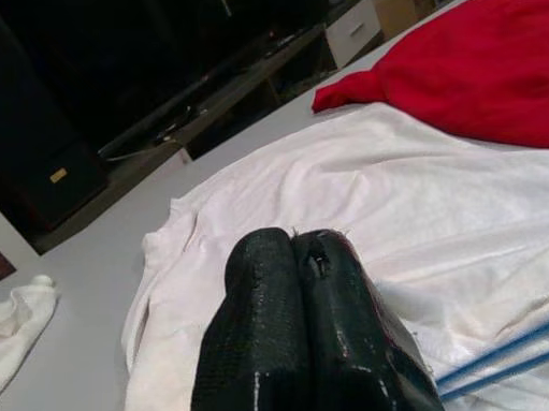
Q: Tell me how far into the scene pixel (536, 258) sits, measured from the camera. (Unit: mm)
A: About 251 mm.
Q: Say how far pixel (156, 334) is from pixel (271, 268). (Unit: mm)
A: Around 302 mm, point to point.
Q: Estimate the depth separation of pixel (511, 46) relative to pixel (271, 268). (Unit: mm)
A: The gap is 402 mm.
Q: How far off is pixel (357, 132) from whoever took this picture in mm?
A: 525 mm.
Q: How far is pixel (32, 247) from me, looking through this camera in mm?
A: It's about 1135 mm away.
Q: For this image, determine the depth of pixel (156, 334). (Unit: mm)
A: It's roughly 345 mm from the lens.
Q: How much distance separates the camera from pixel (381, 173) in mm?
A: 416 mm, roughly.
